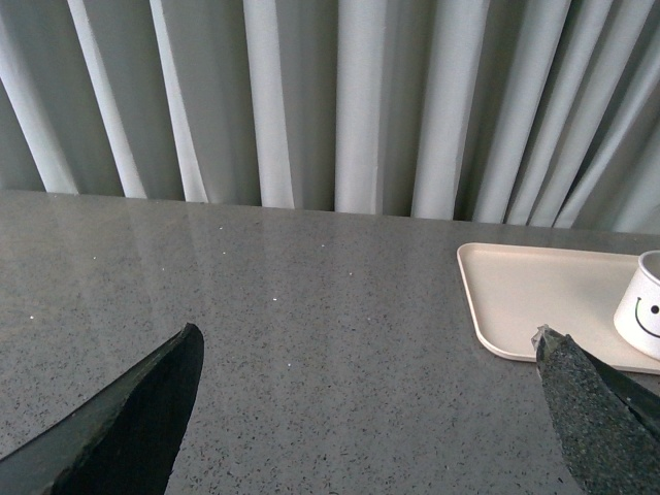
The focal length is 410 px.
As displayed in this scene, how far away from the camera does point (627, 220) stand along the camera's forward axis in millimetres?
662

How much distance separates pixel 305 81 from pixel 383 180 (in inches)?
7.67

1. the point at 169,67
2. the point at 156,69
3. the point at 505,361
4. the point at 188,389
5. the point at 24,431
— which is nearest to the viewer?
the point at 188,389

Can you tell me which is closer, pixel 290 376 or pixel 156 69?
pixel 290 376

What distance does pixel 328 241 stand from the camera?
618 mm

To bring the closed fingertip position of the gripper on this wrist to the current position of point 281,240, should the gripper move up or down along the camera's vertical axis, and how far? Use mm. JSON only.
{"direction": "up", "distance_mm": 41}

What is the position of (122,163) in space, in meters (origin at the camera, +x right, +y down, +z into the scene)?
(-0.352, -0.154, 0.696)

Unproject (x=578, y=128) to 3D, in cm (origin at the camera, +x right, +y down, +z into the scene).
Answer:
(34.8, -17.6, 57.1)

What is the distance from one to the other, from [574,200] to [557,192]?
3.5 centimetres

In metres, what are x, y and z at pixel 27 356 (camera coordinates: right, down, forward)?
(-0.306, 0.104, 0.413)

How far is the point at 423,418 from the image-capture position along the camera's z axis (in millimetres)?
358

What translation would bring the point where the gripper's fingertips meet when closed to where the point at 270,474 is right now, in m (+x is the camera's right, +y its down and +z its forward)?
(-0.054, 0.148, 0.211)

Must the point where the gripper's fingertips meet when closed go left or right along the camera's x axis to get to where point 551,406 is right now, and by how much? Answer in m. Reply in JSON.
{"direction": "right", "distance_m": 0.042}

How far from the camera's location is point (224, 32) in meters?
0.590

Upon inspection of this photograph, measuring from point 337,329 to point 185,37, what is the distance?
1.461 ft

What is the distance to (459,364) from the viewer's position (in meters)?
0.411

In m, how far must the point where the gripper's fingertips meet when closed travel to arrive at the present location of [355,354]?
0.330

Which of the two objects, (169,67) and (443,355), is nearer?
(443,355)

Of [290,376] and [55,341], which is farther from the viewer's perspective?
[55,341]

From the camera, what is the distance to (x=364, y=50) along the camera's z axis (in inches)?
21.42

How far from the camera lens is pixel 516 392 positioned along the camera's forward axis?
383 millimetres

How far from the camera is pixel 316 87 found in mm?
622

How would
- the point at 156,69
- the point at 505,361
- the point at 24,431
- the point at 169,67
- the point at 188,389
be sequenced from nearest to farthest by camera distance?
the point at 188,389, the point at 24,431, the point at 505,361, the point at 169,67, the point at 156,69

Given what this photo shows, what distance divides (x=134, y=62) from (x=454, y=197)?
1.791 feet

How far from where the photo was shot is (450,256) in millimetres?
588

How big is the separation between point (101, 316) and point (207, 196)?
0.302m

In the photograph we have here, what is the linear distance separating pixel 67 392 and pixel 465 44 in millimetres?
600
